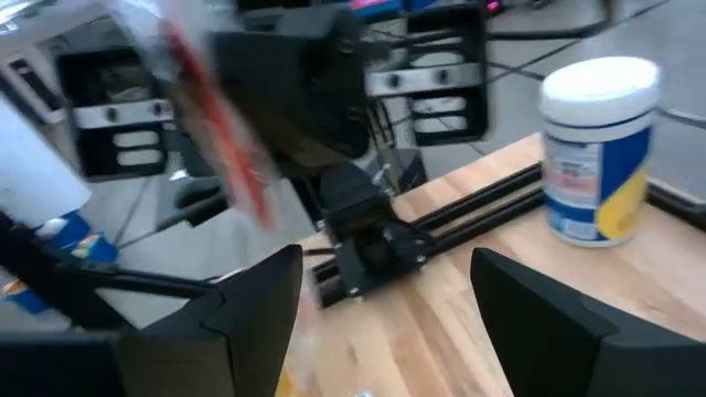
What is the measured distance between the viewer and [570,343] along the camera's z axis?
0.064m

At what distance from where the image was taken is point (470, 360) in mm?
402

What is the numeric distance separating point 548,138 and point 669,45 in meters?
3.069

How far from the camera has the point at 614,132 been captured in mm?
358

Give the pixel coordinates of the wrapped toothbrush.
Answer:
(210, 105)

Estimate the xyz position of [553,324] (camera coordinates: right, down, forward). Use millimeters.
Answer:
(38, 24, 68)

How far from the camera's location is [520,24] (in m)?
3.855

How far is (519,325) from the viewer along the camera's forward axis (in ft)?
0.263

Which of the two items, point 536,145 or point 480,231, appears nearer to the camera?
point 480,231

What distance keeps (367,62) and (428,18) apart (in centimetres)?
4.2

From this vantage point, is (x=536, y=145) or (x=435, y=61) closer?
(x=435, y=61)

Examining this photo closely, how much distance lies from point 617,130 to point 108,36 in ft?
1.384

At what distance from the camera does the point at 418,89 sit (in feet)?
0.503

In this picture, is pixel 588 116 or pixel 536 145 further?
pixel 536 145

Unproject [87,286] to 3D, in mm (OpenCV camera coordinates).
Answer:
(-314, 101, 418)

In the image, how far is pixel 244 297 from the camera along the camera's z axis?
71mm

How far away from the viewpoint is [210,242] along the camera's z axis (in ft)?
7.808

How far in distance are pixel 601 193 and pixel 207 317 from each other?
0.460m
